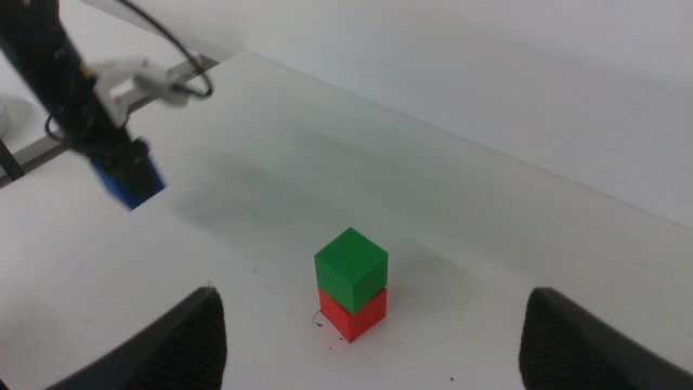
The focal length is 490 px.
For my lab report, what is the width of the small matte green cube? Tell me briefly.
=> About 7.0 cm, judging by the image.
Give me the depth of the small matte green cube. Tell me briefly.
=> It's roughly 44.6 cm from the lens.
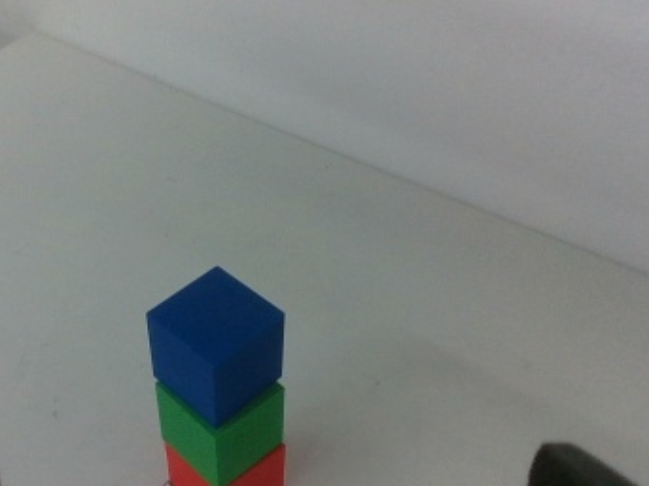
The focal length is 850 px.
For my lab report, what is the width of the small matte blue cube at (216, 328)? Tell me briefly.
=> About 7.1 cm, judging by the image.
Give me the depth of the small matte blue cube at (216, 328). Tell me briefly.
=> It's roughly 41.4 cm from the lens.
